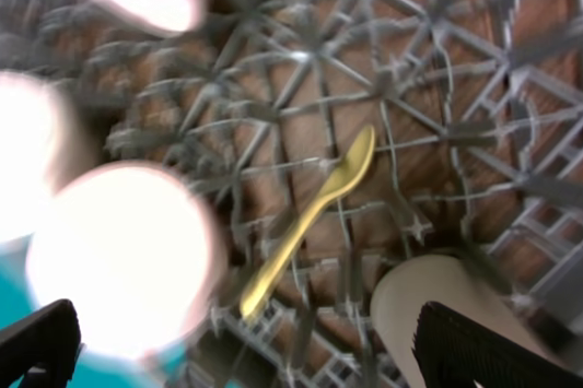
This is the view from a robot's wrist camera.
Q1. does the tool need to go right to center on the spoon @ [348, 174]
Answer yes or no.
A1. Yes.

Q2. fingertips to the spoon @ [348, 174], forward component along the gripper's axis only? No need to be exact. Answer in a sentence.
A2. The remaining forward travel before the fingers are even with the spoon @ [348, 174] is 15 centimeters.

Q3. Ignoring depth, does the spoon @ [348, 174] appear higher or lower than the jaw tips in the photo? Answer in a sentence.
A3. In the photo, the spoon @ [348, 174] appears higher than the jaw tips.

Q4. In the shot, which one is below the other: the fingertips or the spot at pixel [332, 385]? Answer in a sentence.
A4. In the shot, the spot at pixel [332, 385] is below the fingertips.

